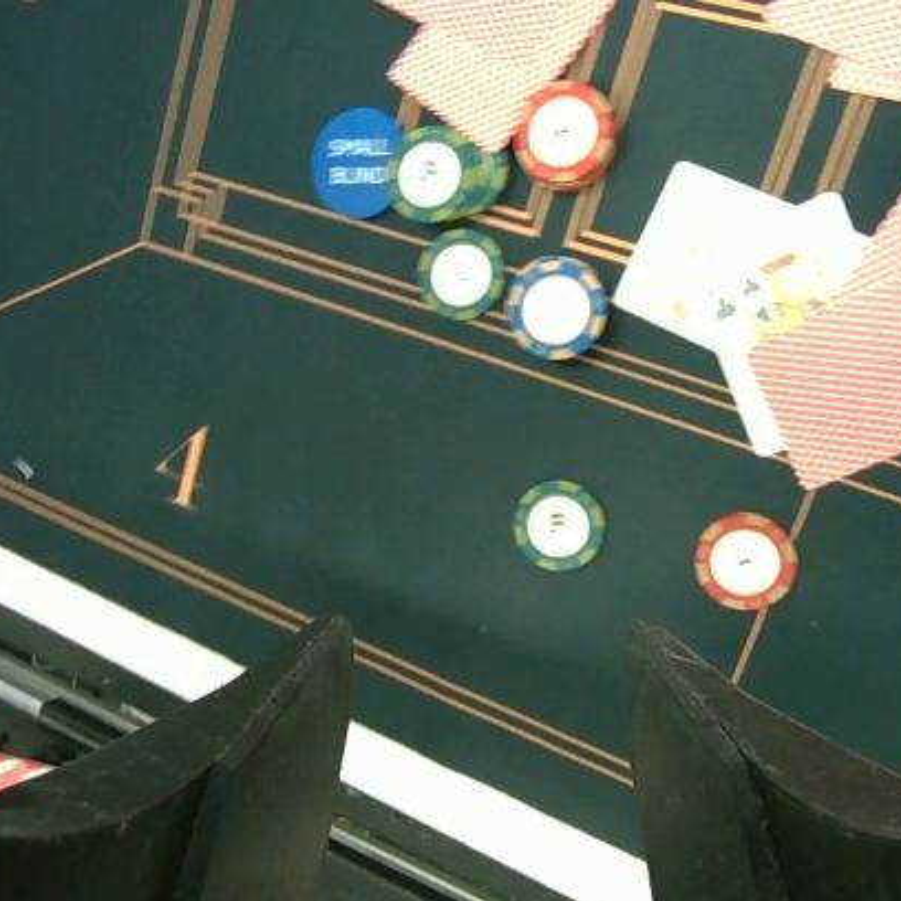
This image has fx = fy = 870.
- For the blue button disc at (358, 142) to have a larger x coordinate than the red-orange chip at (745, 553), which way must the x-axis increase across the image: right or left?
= left
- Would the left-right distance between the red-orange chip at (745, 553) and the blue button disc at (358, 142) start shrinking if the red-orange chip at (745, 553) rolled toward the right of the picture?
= no
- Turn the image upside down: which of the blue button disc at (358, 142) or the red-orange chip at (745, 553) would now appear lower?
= the blue button disc
